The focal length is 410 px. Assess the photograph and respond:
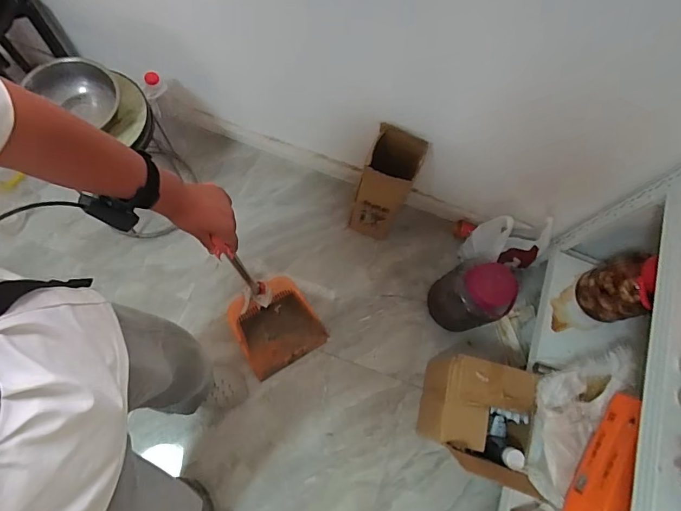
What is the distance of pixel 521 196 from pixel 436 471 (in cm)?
93.3

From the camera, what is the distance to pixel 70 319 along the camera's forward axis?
46.7 cm

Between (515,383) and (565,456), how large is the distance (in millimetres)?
212

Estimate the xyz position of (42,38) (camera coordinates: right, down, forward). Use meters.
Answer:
(-0.896, -0.652, 1.242)

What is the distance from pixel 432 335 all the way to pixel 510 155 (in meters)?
0.650

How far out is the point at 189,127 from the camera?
1556mm

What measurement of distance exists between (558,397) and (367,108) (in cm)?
99.5

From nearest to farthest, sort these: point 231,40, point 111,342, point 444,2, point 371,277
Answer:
point 111,342
point 444,2
point 231,40
point 371,277

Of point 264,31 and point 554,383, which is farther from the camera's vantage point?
point 554,383

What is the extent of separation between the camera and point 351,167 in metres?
1.495

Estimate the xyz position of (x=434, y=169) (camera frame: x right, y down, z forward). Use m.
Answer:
(0.332, -0.305, 1.468)

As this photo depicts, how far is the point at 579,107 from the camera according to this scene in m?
1.160

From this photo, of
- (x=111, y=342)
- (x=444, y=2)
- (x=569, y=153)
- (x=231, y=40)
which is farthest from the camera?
(x=569, y=153)

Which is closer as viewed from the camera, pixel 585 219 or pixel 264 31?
pixel 264 31

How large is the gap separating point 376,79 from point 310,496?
4.107 feet

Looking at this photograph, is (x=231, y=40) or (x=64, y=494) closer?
(x=64, y=494)

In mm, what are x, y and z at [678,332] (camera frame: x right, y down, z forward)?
(684, 155, 837)

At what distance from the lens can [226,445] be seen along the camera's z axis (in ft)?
4.168

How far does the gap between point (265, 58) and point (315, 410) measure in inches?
41.77

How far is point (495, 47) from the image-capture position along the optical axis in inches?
42.58

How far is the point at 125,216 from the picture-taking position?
0.560 metres

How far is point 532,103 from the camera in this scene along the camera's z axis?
1195mm

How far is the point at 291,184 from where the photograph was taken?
155.7cm
